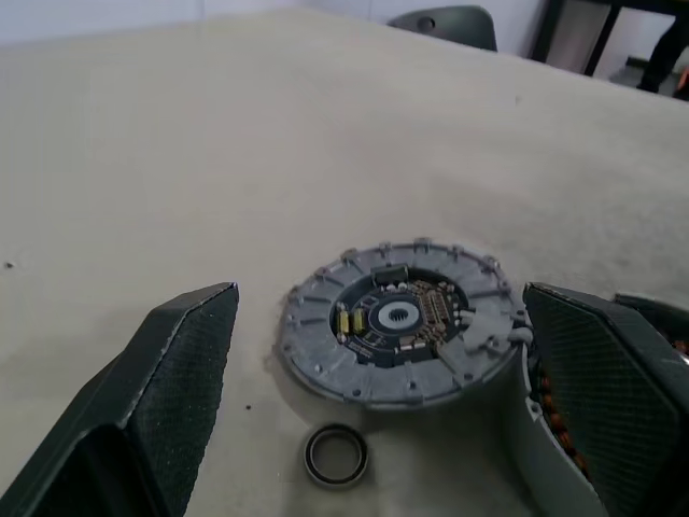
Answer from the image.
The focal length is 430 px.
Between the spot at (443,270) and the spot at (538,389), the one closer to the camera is the spot at (538,389).
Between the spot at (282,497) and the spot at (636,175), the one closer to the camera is the spot at (282,497).
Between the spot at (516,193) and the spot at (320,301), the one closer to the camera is the spot at (320,301).
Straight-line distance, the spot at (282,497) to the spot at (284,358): 49 mm.
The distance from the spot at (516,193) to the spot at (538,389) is 167 mm.
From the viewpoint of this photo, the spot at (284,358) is 159 mm away.
